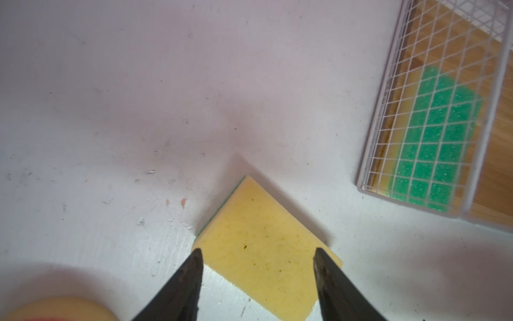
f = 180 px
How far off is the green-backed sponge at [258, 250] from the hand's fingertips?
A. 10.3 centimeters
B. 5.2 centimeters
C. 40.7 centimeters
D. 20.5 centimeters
B.
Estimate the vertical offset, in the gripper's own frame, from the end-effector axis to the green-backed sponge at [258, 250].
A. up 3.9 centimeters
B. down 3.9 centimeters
B.
